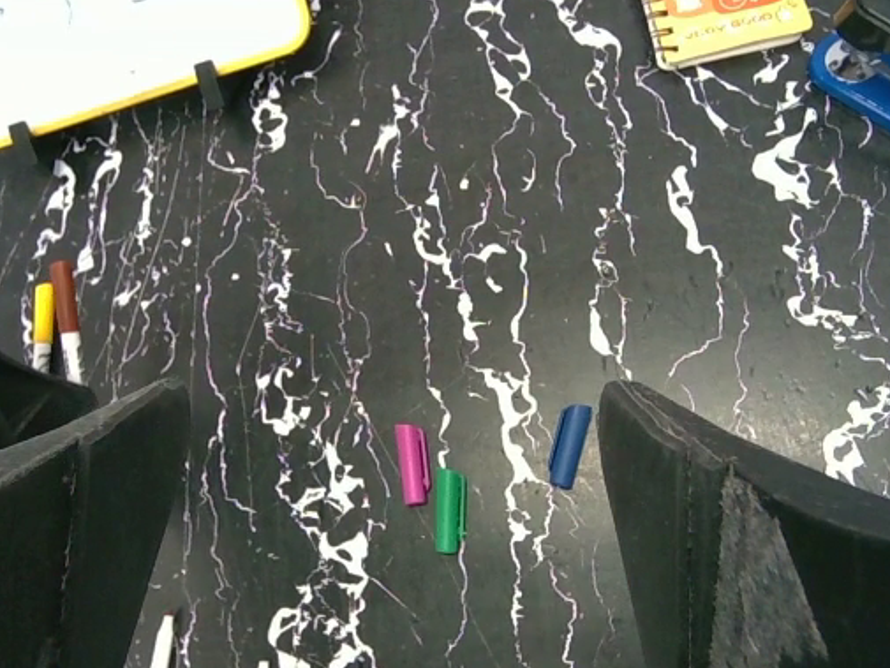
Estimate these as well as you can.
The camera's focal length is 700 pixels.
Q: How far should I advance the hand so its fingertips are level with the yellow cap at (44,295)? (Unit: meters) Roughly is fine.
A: Approximately 0.23 metres.
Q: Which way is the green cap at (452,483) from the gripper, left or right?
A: Right.
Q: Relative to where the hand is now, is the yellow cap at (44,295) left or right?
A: Left.
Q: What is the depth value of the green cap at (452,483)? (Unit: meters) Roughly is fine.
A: Approximately 0.35 metres.
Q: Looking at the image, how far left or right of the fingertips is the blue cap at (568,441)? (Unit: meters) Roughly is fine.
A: 0.08 metres to the right.
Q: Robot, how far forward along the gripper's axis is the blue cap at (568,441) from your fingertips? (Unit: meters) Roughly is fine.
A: Approximately 0.09 metres.
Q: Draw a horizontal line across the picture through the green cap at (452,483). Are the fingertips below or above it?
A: Above.
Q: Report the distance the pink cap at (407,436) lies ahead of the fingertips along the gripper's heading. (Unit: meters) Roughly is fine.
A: Approximately 0.10 metres.
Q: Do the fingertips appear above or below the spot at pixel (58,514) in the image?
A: Above.
